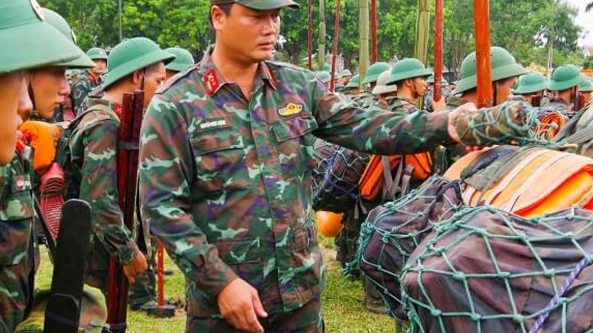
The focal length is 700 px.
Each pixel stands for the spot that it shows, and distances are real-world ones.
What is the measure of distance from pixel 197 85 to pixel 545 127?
4015mm

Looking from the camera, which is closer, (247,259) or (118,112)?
(247,259)

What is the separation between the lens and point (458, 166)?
2.55 m

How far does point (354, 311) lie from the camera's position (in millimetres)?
6956

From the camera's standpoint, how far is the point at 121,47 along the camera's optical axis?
5224 mm

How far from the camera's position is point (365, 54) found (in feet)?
33.8

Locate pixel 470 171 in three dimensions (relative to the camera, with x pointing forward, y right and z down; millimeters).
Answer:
(2397, 603, 18)

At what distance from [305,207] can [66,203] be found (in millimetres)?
1138

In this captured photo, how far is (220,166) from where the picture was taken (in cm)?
304

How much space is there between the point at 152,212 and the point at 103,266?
7.66 feet

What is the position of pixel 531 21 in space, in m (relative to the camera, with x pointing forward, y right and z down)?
(53.97, 18.27, -11.27)

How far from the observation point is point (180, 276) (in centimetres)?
839

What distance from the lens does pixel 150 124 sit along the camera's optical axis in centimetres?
305

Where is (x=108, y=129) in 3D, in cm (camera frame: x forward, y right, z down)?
(438, -116, -23)

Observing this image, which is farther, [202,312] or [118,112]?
[118,112]

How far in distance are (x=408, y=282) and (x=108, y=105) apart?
135 inches

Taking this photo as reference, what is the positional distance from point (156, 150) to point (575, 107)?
10087 mm

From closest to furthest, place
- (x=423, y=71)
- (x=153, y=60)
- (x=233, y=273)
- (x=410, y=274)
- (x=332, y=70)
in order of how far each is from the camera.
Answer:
(x=410, y=274), (x=233, y=273), (x=153, y=60), (x=423, y=71), (x=332, y=70)

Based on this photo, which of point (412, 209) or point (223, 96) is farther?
point (223, 96)

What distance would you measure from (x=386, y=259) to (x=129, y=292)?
526cm

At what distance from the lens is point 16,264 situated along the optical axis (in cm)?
274

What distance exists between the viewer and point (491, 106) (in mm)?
2749

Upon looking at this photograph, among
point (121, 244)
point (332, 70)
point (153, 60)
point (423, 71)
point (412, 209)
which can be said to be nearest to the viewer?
point (412, 209)
